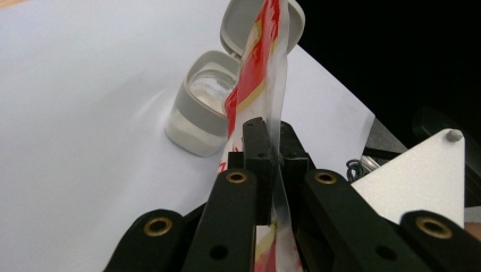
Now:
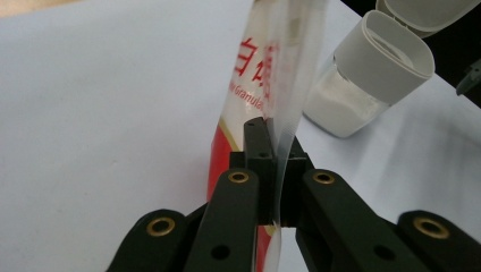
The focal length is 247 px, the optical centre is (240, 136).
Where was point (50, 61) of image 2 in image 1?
out of view
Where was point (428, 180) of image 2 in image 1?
hidden
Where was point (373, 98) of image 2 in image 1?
[208, 132]
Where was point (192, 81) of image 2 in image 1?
[49, 116]
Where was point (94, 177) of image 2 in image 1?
out of view
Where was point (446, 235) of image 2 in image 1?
on the gripper
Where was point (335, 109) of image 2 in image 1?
[187, 137]
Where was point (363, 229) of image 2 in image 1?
on the gripper
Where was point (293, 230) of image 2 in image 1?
hidden
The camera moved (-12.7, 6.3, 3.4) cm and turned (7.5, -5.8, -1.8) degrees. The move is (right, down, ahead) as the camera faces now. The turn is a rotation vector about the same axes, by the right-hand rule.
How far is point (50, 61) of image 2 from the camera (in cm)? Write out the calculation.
Same point in image 1: out of view, so can't triangulate
Estimated depth ≈ 20.0 cm
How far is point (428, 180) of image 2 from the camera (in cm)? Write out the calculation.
Same point in image 1: hidden, so can't triangulate
Estimated depth ≈ 29.7 cm
